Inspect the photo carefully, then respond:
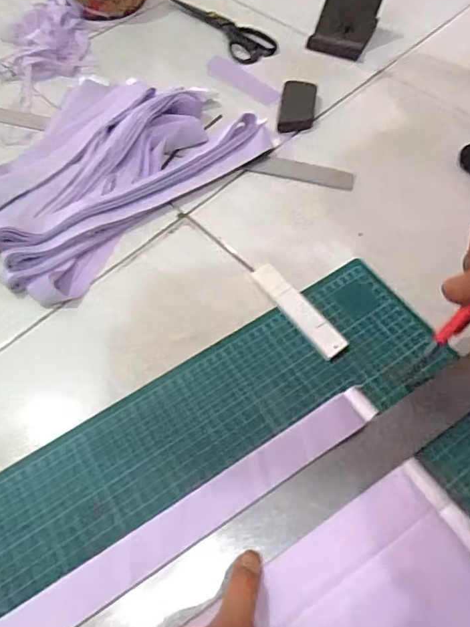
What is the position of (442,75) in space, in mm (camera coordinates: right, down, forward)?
(310, -358, 680)

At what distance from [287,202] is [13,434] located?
15.21 inches

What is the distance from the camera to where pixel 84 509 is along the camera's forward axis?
1.282ft

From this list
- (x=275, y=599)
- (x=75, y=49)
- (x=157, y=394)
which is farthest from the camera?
(x=75, y=49)

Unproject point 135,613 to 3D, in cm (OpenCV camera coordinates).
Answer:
(-7.4, 21.6, 35.7)

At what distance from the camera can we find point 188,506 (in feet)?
1.277

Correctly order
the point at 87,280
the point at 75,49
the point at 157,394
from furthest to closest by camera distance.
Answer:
the point at 75,49
the point at 87,280
the point at 157,394

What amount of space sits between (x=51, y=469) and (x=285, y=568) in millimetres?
205

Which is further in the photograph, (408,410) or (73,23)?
(73,23)

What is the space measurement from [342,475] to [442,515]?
0.256 ft

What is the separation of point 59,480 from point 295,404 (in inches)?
8.60

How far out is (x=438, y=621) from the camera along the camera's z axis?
1.213ft

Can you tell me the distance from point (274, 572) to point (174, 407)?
0.147 metres

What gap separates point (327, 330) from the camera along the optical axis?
0.466m

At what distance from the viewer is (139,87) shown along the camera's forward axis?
62.0 cm

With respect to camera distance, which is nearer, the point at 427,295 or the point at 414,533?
the point at 414,533

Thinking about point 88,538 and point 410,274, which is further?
point 410,274

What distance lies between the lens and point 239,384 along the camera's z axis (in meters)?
0.446

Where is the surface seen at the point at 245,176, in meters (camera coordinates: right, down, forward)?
(0.013, -0.174, 0.565)

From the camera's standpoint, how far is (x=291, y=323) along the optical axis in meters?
0.476

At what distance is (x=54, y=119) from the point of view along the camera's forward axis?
0.592 m

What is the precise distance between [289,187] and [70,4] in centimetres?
50.8

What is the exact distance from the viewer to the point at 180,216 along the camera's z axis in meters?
0.537
